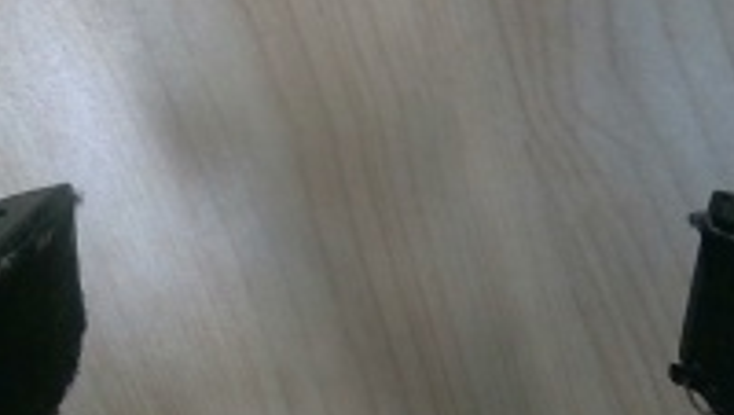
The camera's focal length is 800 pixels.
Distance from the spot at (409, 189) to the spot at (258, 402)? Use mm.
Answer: 50 millimetres
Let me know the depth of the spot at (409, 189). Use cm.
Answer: 14.4 centimetres
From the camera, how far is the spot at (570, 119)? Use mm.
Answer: 143 millimetres
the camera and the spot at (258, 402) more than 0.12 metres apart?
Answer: Yes
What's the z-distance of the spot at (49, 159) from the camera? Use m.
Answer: 0.136 metres
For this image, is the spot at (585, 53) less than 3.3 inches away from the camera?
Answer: No
